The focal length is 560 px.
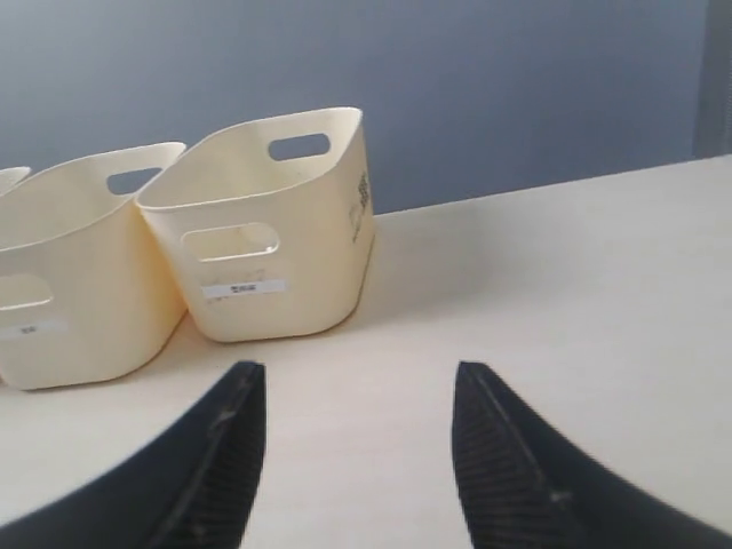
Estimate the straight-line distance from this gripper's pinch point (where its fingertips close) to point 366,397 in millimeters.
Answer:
301

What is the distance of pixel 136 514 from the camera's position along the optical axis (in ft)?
0.213

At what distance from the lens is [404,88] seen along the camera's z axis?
3.023 feet

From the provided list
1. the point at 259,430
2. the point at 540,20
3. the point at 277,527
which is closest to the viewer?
the point at 259,430

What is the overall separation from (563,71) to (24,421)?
0.847 meters

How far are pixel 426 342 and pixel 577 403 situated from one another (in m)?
0.126

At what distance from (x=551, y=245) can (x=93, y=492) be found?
1.719 ft

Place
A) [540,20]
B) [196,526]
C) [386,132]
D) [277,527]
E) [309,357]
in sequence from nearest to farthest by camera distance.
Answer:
1. [196,526]
2. [277,527]
3. [309,357]
4. [540,20]
5. [386,132]

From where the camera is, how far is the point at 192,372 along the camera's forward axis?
1.589 ft

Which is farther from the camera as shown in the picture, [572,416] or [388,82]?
[388,82]

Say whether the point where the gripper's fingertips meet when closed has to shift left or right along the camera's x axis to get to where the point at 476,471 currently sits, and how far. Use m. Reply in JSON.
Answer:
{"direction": "right", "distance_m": 0.021}

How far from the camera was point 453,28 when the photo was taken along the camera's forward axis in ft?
2.867

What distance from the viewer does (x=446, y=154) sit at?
0.972 metres

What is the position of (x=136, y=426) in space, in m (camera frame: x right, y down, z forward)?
(-0.175, 0.135, 0.437)

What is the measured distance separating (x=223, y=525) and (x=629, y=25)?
0.961 m

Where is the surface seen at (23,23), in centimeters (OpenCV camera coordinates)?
(-54.2, -36.1, 90.4)

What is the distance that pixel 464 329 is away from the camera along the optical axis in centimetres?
45.7

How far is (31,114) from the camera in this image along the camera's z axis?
0.977m

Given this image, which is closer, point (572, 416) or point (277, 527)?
point (277, 527)

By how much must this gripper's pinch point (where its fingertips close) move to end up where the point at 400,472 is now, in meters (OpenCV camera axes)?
(0.023, 0.104, 0.226)

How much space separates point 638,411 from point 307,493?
21.0 cm

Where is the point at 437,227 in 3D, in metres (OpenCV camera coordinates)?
(0.083, -0.026, 0.633)

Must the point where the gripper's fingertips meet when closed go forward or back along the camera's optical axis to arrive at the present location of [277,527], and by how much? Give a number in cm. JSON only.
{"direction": "forward", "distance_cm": 21.0}

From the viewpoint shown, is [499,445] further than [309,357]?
No

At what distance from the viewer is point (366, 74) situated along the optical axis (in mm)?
913

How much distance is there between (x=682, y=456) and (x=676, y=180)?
38.3cm

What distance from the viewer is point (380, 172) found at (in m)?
0.993
